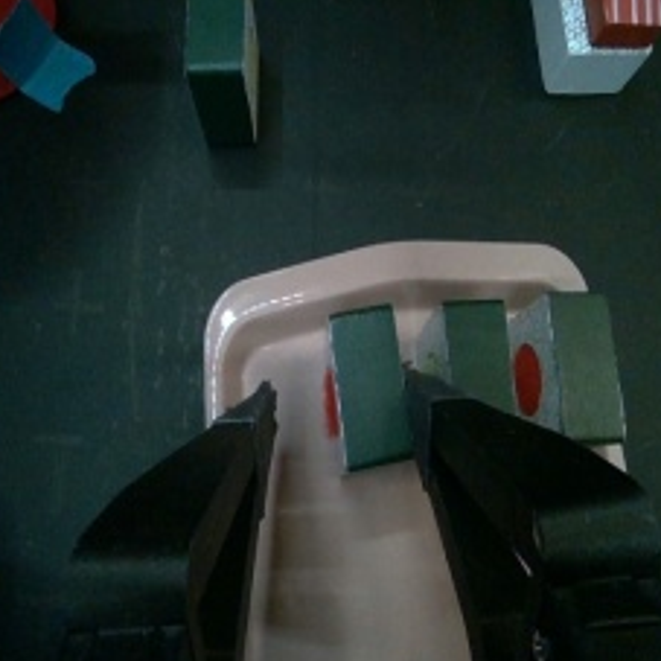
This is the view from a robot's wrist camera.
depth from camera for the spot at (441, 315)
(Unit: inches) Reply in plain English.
The camera is separated from the spot at (441, 315) by 5.5 inches.
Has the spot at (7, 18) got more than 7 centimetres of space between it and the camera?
yep
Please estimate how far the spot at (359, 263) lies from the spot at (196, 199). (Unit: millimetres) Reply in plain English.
The spot at (359, 263) and the spot at (196, 199) are 72 millimetres apart.
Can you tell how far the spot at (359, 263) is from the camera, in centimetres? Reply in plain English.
From the viewpoint of this photo, the spot at (359, 263) is 17.3 centimetres away.
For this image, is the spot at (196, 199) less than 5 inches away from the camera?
nope
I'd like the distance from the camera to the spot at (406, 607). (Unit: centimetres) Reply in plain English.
The depth of the spot at (406, 607) is 16.1 centimetres.
